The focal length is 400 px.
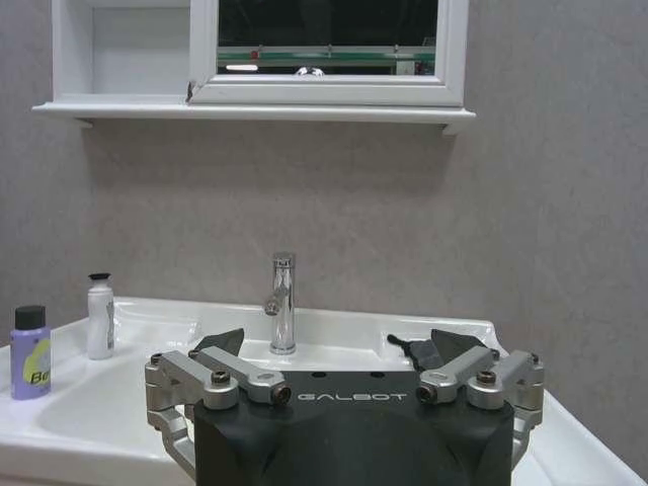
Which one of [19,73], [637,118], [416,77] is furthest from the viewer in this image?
[19,73]

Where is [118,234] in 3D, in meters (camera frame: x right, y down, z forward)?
(-0.437, -0.024, 0.859)

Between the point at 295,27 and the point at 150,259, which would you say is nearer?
the point at 295,27

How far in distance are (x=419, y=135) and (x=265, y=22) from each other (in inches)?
14.03

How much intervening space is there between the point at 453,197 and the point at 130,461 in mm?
677

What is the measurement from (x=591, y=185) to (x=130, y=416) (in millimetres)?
915

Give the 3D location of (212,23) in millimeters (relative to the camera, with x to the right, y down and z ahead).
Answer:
(-190, -394, 696)

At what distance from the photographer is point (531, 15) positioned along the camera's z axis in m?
0.744

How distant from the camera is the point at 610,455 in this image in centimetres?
38.9

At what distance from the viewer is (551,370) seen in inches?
30.85

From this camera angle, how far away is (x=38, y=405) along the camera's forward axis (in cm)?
51.5

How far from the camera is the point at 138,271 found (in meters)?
0.861

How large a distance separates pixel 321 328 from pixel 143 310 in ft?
1.246

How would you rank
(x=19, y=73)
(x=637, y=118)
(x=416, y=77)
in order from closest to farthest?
(x=416, y=77) → (x=637, y=118) → (x=19, y=73)

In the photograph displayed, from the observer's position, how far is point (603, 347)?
77.5cm

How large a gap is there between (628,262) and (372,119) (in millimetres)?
573

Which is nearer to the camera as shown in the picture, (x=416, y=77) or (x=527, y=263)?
(x=416, y=77)

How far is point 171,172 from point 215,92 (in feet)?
0.727

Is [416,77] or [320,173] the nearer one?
[416,77]

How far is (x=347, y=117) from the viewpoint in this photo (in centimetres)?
69.0

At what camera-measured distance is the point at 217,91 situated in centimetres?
69.9

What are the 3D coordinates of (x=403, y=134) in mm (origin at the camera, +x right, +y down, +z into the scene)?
(167, -221, 784)

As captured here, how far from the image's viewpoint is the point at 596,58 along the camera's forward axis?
29.09 inches
